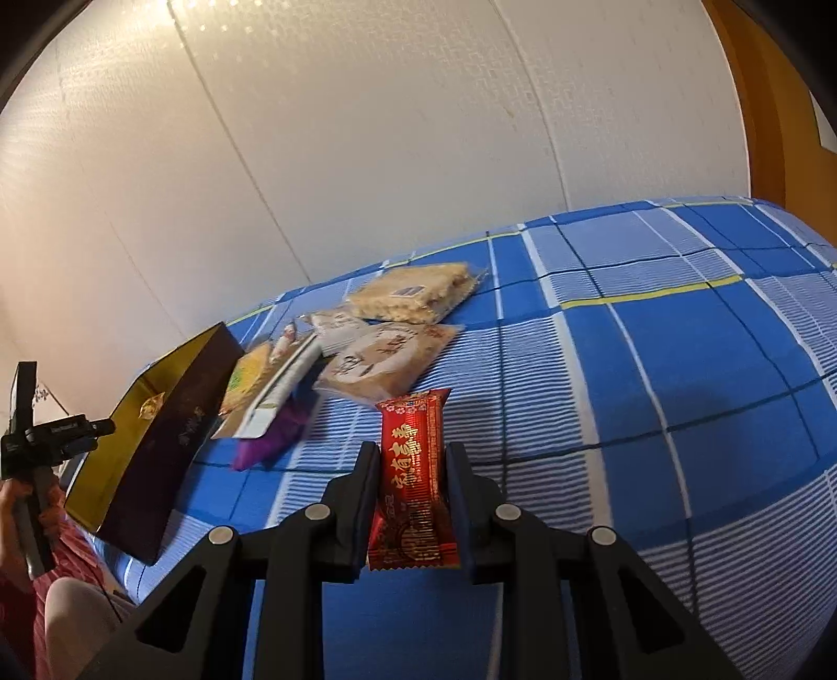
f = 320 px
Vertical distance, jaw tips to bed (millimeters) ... 27
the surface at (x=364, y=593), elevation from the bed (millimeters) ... 0
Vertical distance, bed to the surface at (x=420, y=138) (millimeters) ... 130
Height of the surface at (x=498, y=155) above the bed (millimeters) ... 81
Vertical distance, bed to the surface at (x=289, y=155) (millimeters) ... 188
